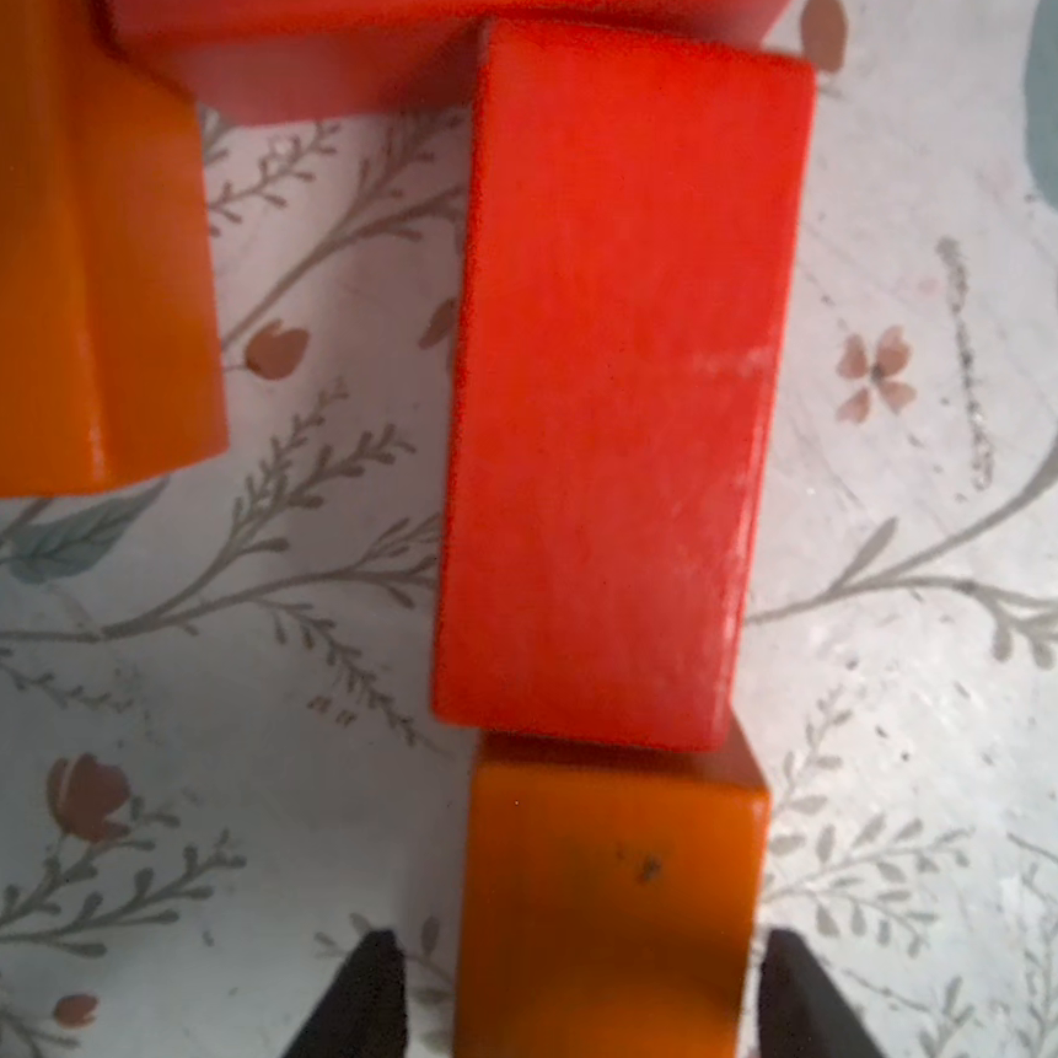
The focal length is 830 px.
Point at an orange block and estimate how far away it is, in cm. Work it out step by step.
Location: (612, 839)
Edge pixels: (459, 973), (742, 994)
Apparent span = √((742 - 459)² + (994 - 973)²) = 284 px
Actual span ≈ 2.7 cm
Depth = focal length · actual span / apparent span = 830 · 2.7 / 284 = 7.9 cm
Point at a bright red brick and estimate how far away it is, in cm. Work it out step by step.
Location: (644, 139)
Edge pixels: (457, 366), (770, 407)
Apparent span = √((770 - 457)² + (407 - 366)²) = 316 px
Actual span ≈ 2.8 cm
Depth = focal length · actual span / apparent span = 830 · 2.8 / 316 = 7.4 cm
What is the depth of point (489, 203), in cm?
7.1
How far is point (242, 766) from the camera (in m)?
0.11
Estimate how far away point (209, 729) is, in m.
0.11
